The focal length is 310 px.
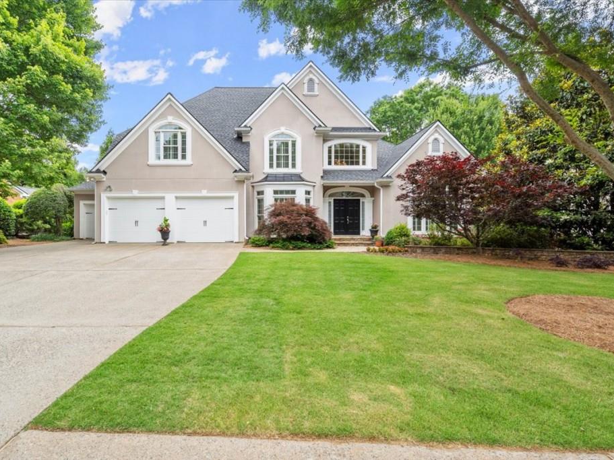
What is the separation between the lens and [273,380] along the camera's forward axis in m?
2.90

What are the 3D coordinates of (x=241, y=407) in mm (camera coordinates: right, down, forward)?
(-534, 1449, 2505)

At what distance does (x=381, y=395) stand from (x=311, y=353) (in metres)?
0.97

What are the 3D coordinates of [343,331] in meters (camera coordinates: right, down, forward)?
(0.48, 1.35, 4.10)

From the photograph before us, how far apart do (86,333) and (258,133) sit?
46.2ft

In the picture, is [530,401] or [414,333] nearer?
[530,401]

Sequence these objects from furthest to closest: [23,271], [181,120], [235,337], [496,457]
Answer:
[181,120]
[23,271]
[235,337]
[496,457]

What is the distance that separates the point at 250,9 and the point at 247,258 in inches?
261

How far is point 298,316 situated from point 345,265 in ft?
14.6

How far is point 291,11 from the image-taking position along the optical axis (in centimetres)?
571

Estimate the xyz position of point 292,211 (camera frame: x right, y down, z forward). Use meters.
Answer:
(-0.63, -0.84, 13.73)

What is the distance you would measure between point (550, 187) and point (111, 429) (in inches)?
519

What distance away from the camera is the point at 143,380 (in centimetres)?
286

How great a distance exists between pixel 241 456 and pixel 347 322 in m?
2.61

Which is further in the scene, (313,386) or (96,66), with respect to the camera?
(96,66)

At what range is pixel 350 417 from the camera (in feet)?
7.89

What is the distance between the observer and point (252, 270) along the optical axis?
807 centimetres

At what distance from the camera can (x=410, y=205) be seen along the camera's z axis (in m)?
12.4

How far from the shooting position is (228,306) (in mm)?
5075

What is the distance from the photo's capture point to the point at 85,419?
7.68ft

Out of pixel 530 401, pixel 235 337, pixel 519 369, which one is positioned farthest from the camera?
pixel 235 337

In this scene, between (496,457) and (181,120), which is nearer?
(496,457)

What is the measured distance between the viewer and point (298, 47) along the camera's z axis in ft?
21.6
